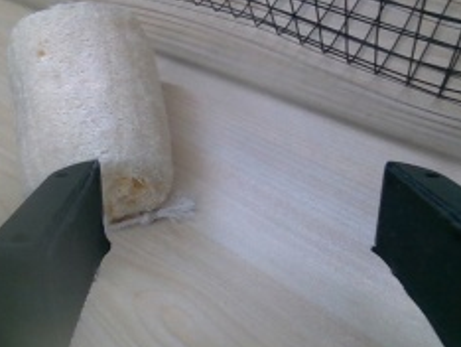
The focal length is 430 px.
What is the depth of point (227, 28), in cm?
22.5
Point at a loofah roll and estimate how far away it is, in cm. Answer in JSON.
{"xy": [85, 111], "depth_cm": 15.4}
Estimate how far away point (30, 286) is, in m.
0.068
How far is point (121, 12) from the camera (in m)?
0.182
